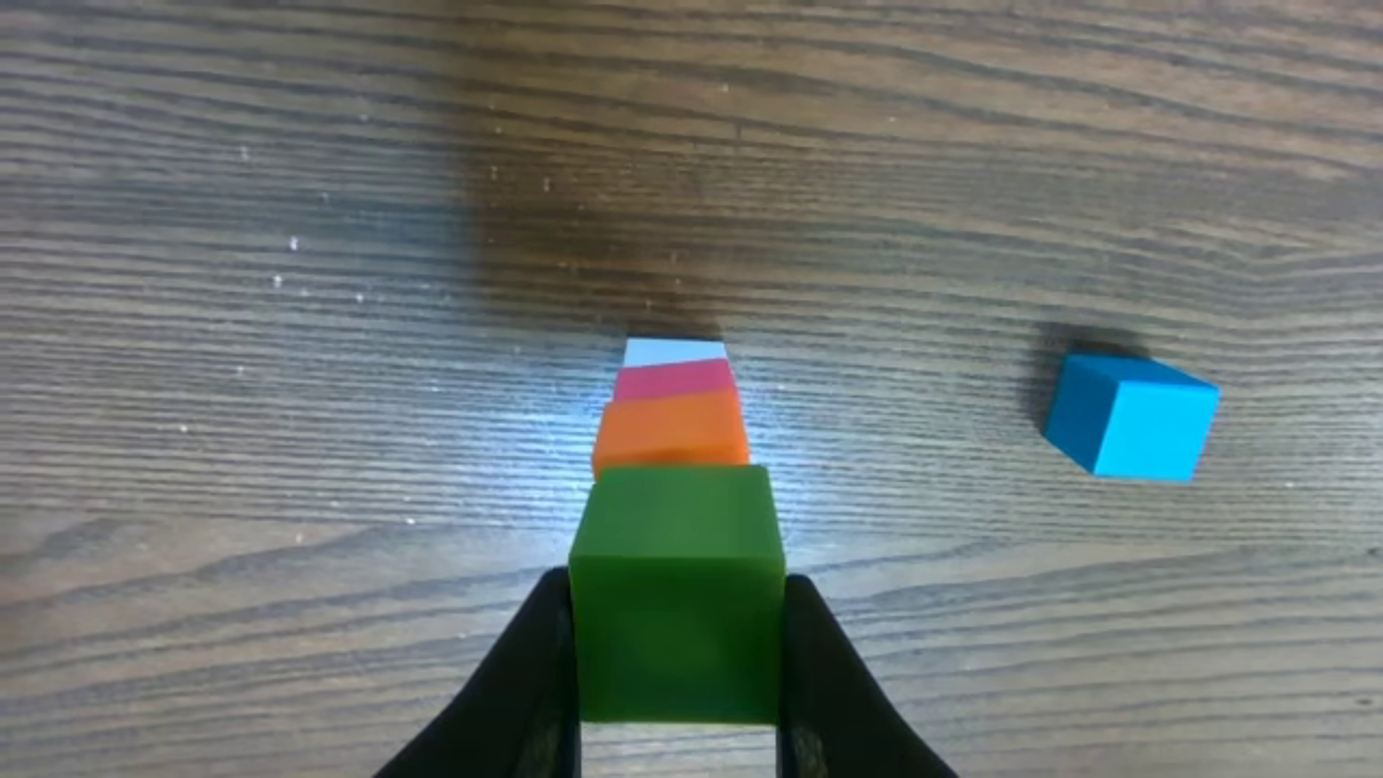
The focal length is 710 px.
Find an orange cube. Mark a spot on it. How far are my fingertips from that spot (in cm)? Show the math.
Where the fingertips would meet: at (690, 614), depth ≈ 9.9 cm
Orange cube: at (670, 431), depth ≈ 12.1 cm
Ahead = object depth − fingertip depth = 12.1 − 9.9 = 2.2 cm
Right of the fingertips ≈ -0.3 cm
Down from the fingertips ≈ -2.5 cm
Total distance = √(ahead² + right² + down²) = √(2.2² + (-0.3)² + (-2.5)²) = 3.3 cm
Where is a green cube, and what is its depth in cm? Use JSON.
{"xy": [679, 569], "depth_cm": 8.3}
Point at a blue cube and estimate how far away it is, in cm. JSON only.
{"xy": [1131, 418], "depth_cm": 17.3}
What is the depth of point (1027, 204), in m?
0.18
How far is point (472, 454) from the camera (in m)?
0.20
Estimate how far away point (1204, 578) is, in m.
0.22
